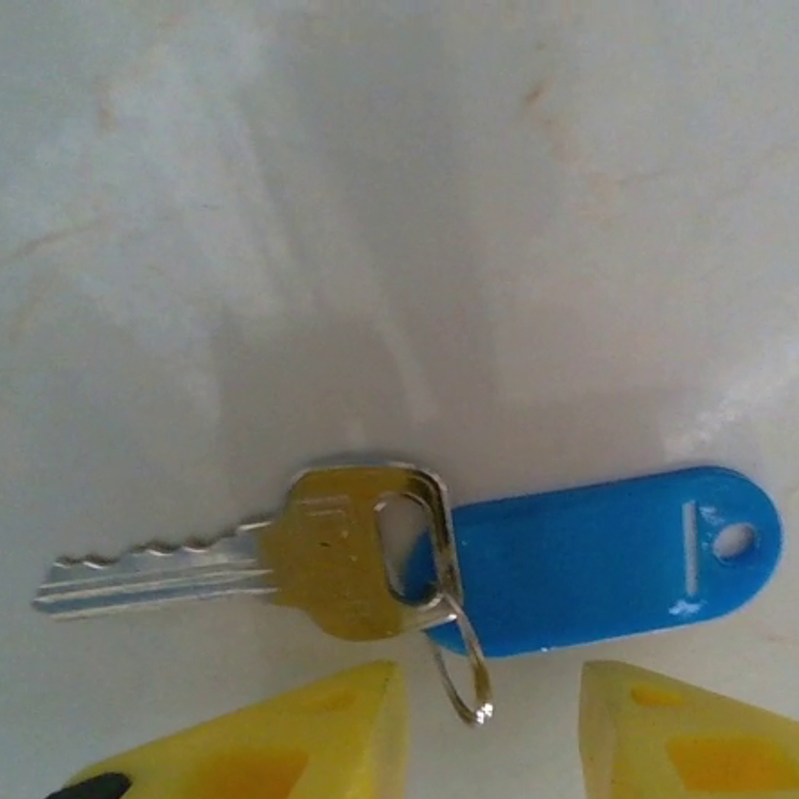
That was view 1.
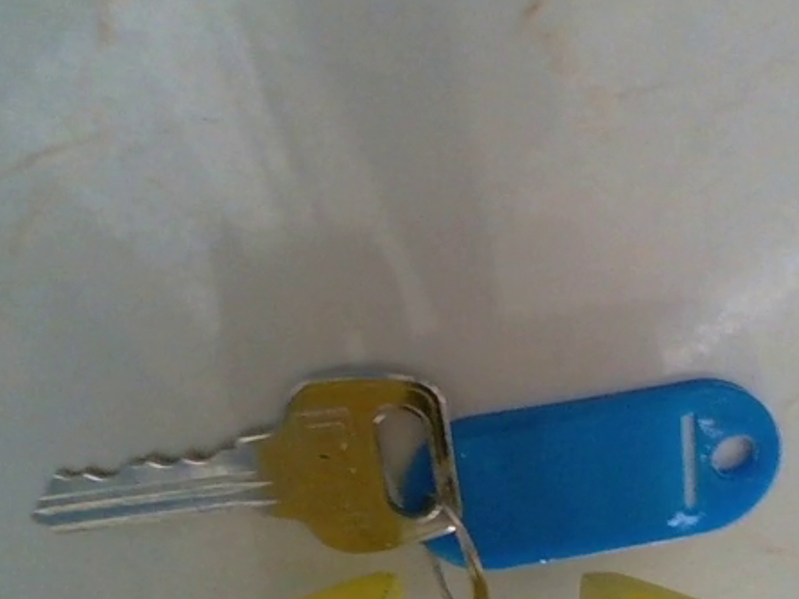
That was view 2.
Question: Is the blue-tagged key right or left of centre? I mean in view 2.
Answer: right

